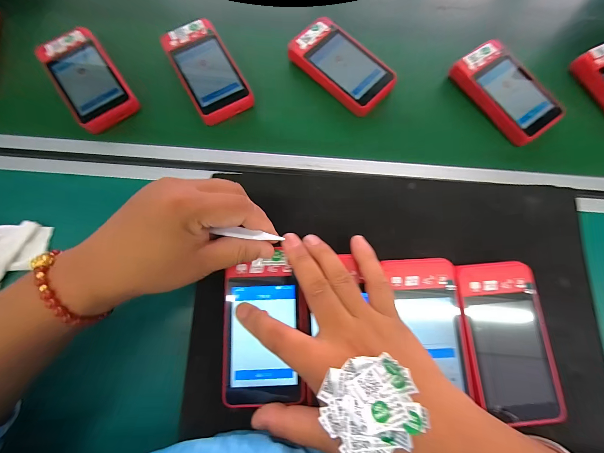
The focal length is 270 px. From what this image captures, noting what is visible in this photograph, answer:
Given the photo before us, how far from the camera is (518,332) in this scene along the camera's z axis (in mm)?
217

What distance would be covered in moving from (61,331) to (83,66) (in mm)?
279

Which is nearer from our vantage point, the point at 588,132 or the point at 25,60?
the point at 25,60

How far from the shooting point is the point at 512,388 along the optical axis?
209 mm

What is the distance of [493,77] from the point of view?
0.30m

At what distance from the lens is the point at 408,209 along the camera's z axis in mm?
250

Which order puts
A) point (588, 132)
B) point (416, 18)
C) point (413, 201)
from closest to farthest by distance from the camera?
point (413, 201)
point (588, 132)
point (416, 18)

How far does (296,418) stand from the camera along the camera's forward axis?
0.19 metres

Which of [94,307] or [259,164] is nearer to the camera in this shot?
[94,307]

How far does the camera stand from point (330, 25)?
0.31 m

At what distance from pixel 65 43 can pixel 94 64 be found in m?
0.05

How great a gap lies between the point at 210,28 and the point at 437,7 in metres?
1.76

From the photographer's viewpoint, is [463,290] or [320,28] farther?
[320,28]

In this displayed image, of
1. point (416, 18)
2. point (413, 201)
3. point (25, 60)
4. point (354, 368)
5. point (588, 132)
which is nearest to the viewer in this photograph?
point (354, 368)

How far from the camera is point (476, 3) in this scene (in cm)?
144.1

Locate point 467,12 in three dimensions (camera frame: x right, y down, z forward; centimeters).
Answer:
(91.3, -118.0, 146.8)

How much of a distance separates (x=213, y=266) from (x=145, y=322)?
0.16 m

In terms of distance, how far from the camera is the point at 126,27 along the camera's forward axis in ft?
1.40

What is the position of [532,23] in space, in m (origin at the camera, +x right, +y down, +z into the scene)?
(1.469, -1.294, 1.701)

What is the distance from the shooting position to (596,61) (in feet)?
1.01

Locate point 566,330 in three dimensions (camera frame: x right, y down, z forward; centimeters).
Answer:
(22.7, 9.0, 22.9)

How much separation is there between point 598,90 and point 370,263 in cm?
35.3

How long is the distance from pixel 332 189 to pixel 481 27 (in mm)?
1917
